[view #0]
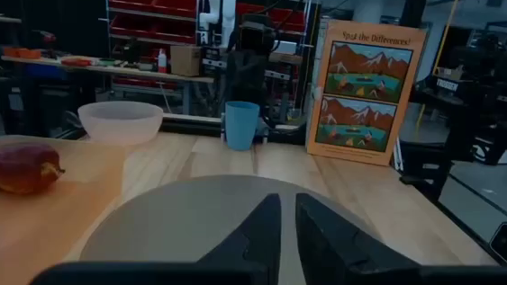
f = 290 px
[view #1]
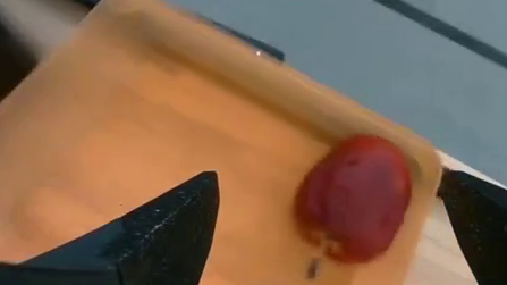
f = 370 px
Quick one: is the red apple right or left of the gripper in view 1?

right

